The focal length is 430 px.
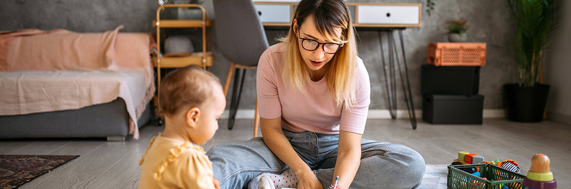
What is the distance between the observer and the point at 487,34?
3484 mm

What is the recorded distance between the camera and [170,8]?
10.5 feet

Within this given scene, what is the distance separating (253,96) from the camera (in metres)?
3.47

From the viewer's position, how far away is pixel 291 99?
1458 mm

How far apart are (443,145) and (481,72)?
1421 millimetres

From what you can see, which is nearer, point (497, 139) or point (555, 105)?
point (497, 139)

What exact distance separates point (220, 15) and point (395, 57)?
63.7 inches

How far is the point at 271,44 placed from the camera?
341cm

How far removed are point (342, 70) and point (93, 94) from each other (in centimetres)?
172

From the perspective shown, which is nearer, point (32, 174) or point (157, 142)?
point (157, 142)

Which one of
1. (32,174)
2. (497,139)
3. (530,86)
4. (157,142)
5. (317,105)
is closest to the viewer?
(157,142)

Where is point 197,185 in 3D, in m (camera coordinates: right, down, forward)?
(-0.18, 0.19, 0.88)

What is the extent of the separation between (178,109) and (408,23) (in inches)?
95.8

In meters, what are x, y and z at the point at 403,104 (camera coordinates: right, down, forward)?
(0.98, 0.08, 3.54)

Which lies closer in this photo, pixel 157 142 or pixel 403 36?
pixel 157 142

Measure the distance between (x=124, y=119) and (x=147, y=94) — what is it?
1.44ft

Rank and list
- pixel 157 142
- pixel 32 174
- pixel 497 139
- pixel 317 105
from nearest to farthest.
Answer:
1. pixel 157 142
2. pixel 317 105
3. pixel 32 174
4. pixel 497 139

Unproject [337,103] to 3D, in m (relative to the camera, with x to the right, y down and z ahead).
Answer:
(0.17, 0.03, 1.40)

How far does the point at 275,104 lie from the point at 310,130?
6.4 inches

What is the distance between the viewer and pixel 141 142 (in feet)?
8.23

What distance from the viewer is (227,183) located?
1293 mm

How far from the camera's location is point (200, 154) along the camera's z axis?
91cm

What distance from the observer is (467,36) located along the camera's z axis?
347 cm
